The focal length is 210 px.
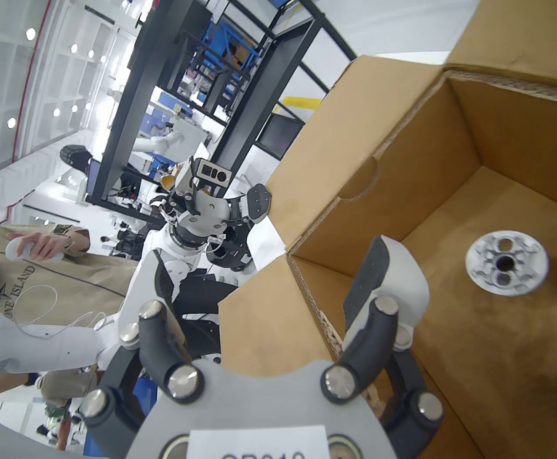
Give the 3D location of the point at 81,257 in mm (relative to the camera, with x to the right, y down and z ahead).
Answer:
(-659, 67, 716)

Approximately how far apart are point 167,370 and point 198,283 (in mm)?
899

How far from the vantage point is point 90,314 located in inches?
22.52

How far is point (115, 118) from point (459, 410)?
83.1cm

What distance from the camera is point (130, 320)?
82 mm

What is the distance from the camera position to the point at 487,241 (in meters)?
0.212

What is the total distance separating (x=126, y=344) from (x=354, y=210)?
22.5 cm

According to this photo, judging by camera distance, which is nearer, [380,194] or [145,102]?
[380,194]

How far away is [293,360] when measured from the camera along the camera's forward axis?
0.188m

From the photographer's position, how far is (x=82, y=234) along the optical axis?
742 mm

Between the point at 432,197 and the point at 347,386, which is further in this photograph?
the point at 432,197

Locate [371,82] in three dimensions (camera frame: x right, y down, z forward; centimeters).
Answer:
(10.9, -16.7, 21.3)

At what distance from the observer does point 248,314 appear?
0.250 metres

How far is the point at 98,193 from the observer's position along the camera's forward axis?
1.954 ft

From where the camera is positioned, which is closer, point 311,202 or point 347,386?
point 347,386

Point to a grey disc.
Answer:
(506, 264)

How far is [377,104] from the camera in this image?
201 millimetres

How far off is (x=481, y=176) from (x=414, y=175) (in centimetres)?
10.1
